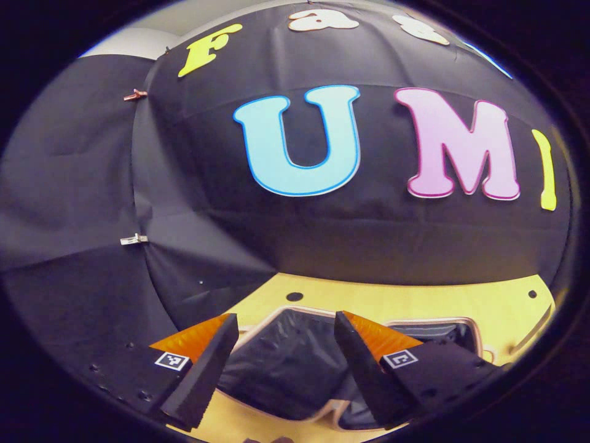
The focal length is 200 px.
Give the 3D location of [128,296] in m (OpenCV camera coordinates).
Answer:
(-0.554, 0.287, 0.435)

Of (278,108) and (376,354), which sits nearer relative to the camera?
(376,354)

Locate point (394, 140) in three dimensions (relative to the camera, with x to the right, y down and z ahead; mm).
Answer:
(226, -206, 369)

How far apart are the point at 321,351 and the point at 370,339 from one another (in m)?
0.276

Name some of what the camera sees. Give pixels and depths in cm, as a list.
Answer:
- pink suitcase (286, 370): 24.6 cm

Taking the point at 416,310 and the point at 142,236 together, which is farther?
the point at 142,236

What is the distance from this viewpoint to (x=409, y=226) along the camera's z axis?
416 mm

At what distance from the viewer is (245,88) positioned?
432 mm

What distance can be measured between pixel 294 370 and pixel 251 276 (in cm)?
48.9

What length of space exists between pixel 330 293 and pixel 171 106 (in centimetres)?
90.0

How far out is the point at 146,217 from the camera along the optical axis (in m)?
0.533

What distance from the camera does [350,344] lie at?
95mm

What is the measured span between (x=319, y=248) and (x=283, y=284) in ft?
0.627

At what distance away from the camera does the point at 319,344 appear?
0.306 metres

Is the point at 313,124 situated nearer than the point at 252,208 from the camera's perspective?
Yes

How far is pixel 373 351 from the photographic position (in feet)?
0.249

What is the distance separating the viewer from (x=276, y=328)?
0.354m

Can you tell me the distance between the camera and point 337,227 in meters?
0.495
